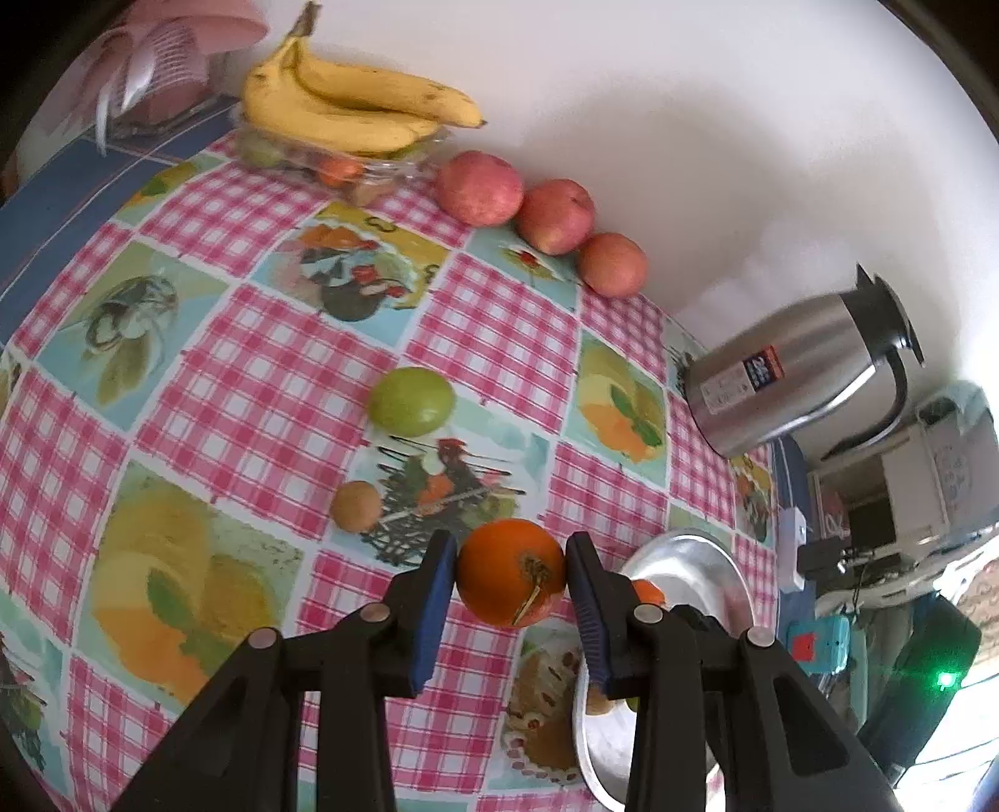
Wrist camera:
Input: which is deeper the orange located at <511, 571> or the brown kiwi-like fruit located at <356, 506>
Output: the brown kiwi-like fruit
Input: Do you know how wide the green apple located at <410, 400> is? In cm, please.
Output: ~4.7 cm
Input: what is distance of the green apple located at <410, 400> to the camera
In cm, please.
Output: ~19.4 cm
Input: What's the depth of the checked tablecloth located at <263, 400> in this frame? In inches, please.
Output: ~7.2 in
